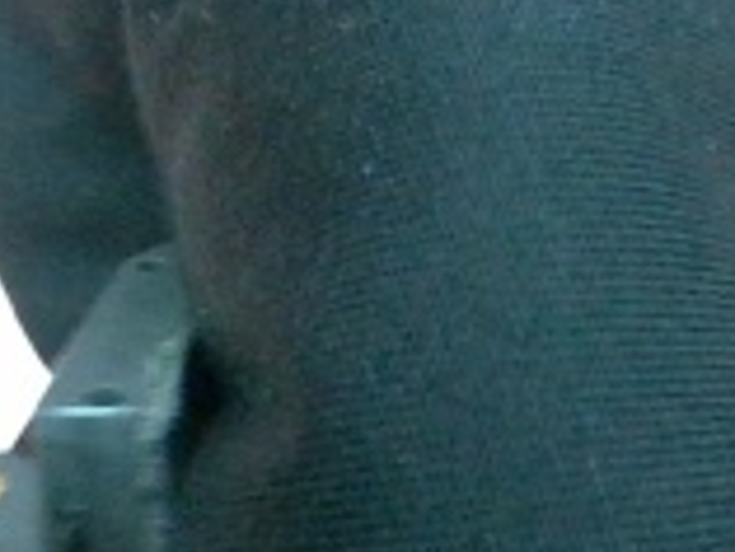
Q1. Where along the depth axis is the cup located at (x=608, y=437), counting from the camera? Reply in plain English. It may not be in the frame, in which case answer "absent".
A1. absent

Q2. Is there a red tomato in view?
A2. No.

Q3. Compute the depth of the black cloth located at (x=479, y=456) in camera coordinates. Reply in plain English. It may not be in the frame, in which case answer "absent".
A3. Somewhere near 6.8 centimeters.

